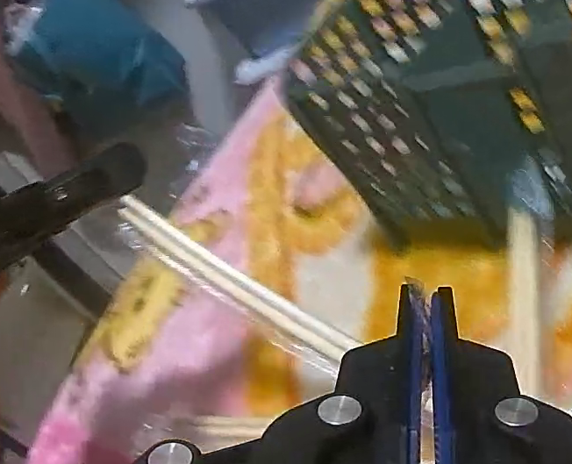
camera-to-point at <402, 64> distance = 196 millimeters.
the point at <117, 110> distance from viewpoint = 1128 millimeters.
the point at <202, 324> camera range = 363 millimeters.
depth reading for the point at <88, 74> = 1010 millimeters.
